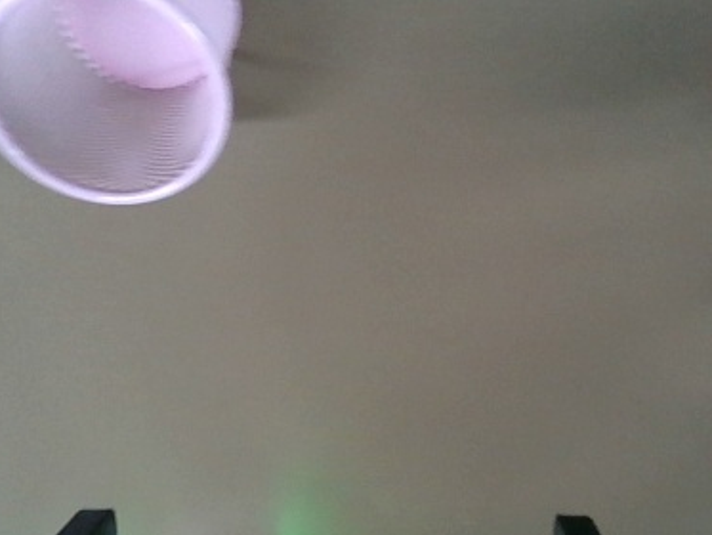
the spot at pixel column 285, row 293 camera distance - 17.9 in
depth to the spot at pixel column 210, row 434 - 20.8 in
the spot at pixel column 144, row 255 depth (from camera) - 17.0 in
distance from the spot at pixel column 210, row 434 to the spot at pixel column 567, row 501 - 11.8 in
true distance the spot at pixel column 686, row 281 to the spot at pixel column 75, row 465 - 17.5 in
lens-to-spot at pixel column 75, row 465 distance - 21.3 in
